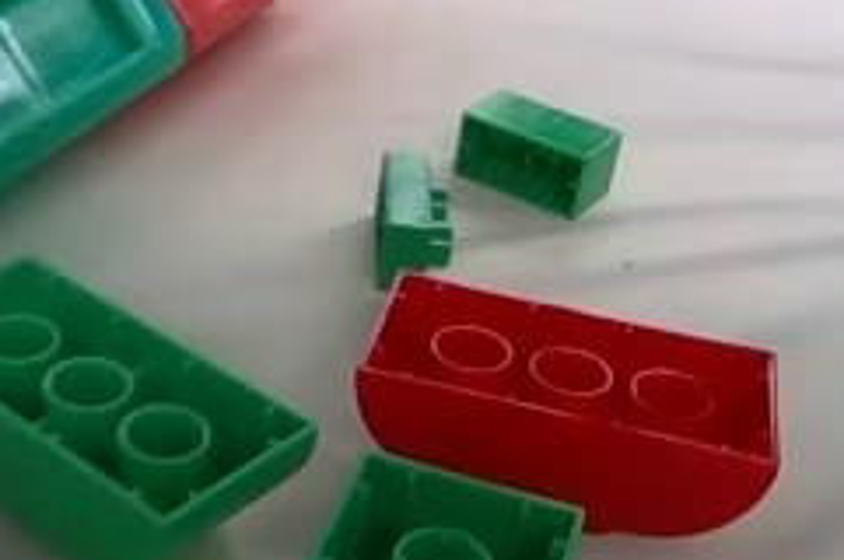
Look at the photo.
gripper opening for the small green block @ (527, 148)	2 cm
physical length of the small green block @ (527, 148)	3 cm
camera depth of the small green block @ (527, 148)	29 cm
